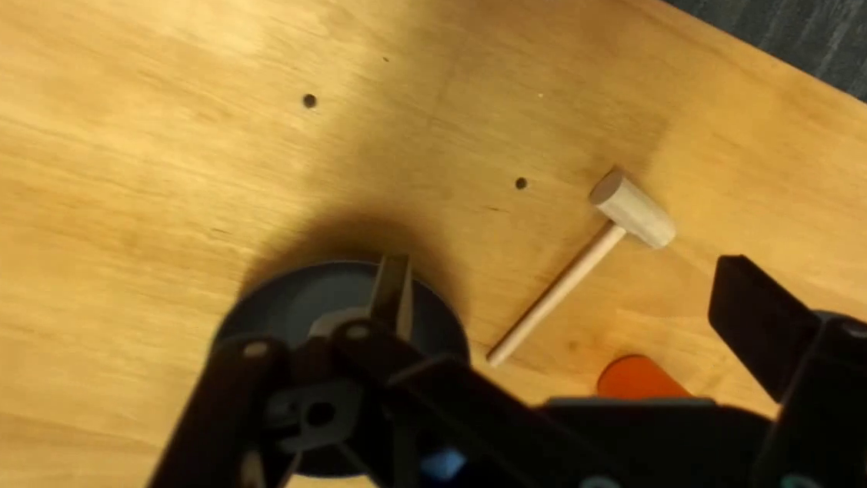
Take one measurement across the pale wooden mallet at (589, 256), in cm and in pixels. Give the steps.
True span ≈ 17.8 cm
Edge pixels: (487, 359), (648, 198)
Span in pixels = √((648 - 487)² + (359 - 198)²) = 228 px
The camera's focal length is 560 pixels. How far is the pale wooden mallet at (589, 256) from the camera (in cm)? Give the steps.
Distance = focal length · true span / span in pixels = 560 · 17.8 / 228 = 43.7 cm
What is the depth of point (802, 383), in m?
0.092
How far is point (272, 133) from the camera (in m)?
0.378
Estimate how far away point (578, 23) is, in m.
0.380
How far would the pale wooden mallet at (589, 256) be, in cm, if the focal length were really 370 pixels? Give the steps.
Distance = focal length · true span / span in pixels = 370 · 17.8 / 228 = 28.9 cm
